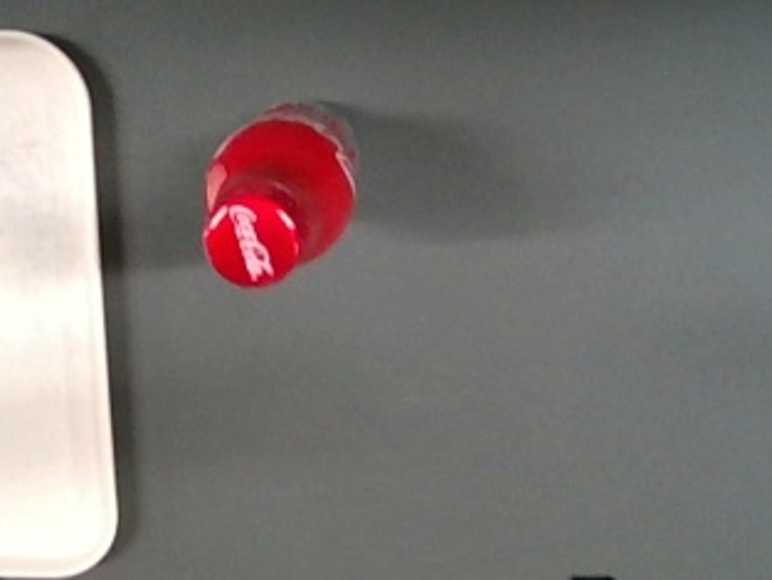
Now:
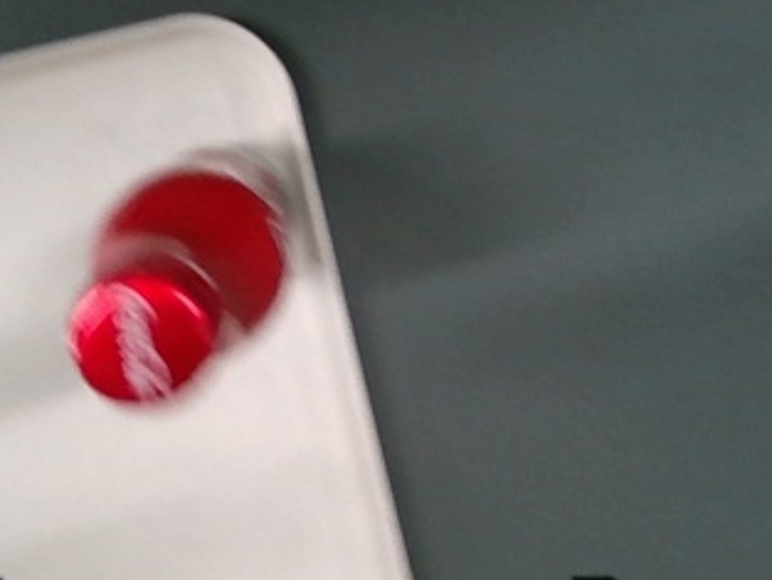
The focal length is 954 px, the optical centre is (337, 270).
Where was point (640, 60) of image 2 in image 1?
[382, 145]
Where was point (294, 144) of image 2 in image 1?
[90, 149]
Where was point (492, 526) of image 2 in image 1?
[196, 485]
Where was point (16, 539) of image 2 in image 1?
out of view
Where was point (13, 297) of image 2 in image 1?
out of view
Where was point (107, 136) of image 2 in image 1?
out of view
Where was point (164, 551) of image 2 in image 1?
out of view
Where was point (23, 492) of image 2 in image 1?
out of view
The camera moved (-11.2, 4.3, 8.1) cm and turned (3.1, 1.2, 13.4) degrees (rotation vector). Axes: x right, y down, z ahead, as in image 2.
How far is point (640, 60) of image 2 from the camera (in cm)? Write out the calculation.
Same point in image 1: (382, 145)
Lens distortion: small
With the camera's turn undone = (382, 145) rotated by (-3.1, -1.2, -13.4) degrees = (338, 192)
Parallax in x = 338 - 640 = -302 px
Pixels from centre = 338 - 337 = 1 px
Depth = (focal length · move right - pixels from centre · move ahead) / parallax = (954 · (-11.2) - 1 · 8.1) / (-302) = (-10684.8 - 8.1) / (-302) = -10692.9 / (-302) = 35.4 cm
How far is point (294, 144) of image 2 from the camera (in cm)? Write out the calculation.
Same point in image 1: (90, 149)
Lens distortion: small
With the camera's turn undone = (90, 149) rotated by (-3.1, -1.2, -13.4) degrees = (54, 263)
Parallax in x = 54 - 294 = -240 px
Pixels from centre = 54 - 337 = -283 px
Depth = (focal length · move right - pixels from centre · move ahead) / parallax = (954 · (-11.2) - (-283) · 8.1) / (-240) = (-10684.8 - (-2292.3)) / (-240) = -8392.5 / (-240) = 35.0 cm
